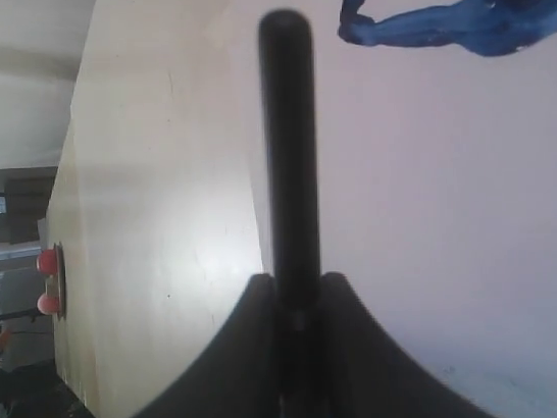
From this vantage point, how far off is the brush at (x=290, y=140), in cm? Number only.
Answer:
8.8
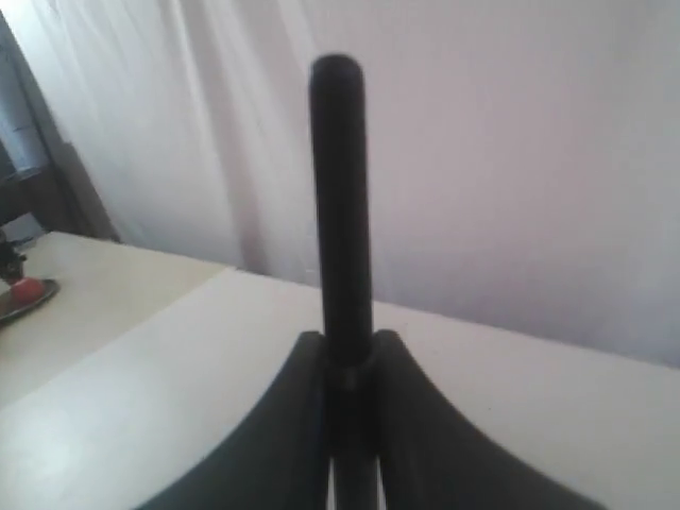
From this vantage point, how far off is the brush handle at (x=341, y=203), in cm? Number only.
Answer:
8.8
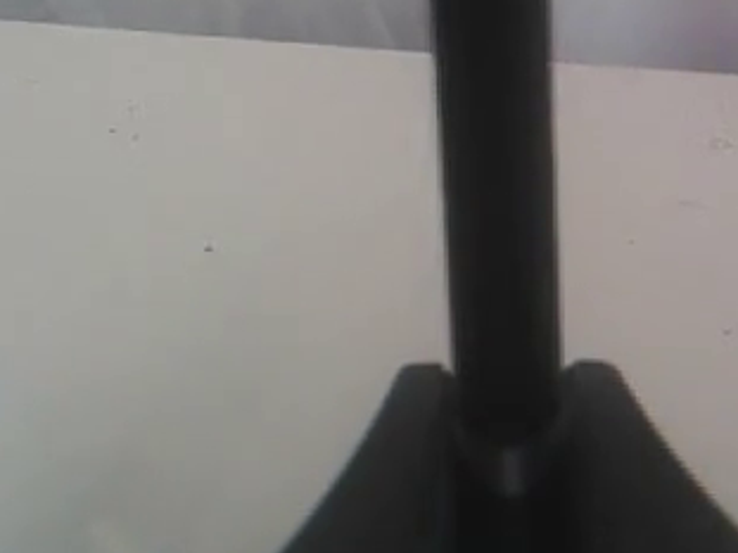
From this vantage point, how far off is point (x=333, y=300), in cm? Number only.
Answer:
48.7
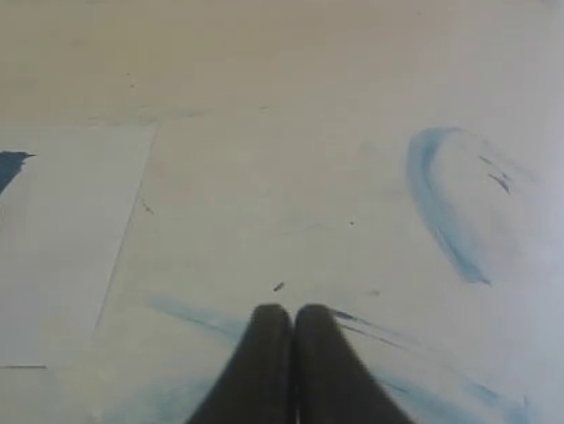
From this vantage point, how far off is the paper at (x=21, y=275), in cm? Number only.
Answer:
36.1
